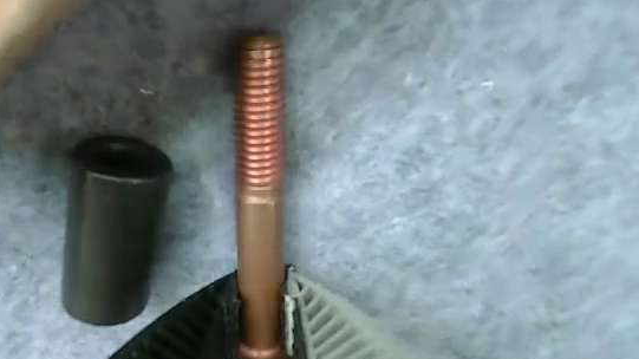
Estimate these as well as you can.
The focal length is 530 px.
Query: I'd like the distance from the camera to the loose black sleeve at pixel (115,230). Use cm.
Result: 9.7 cm
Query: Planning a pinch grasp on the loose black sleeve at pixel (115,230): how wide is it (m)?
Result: 0.018 m
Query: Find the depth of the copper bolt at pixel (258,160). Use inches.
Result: 4.0 in
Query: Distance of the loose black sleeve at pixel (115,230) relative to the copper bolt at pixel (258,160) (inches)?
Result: 1.1 in
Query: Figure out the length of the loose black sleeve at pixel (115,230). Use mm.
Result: 38 mm
